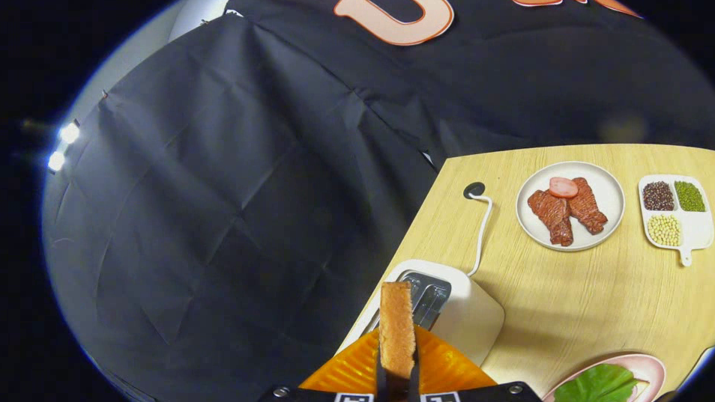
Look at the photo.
the depth at the pink sausage slice at 563,187 (centimeters)?

31.0 cm

distance camera the round white plate at 605,228
I need it in centimeters.

22.2 cm

Would you say the orange ridged mat at 347,373 or the spot at 527,212 is farther from the camera?

the spot at 527,212

Distance from camera to the spot at 339,215 minus distance to the spot at 469,400: what is it (centimeters)?

81.3 cm

The spot at 279,372 is how far from the camera (centimeters)?

63.9 cm

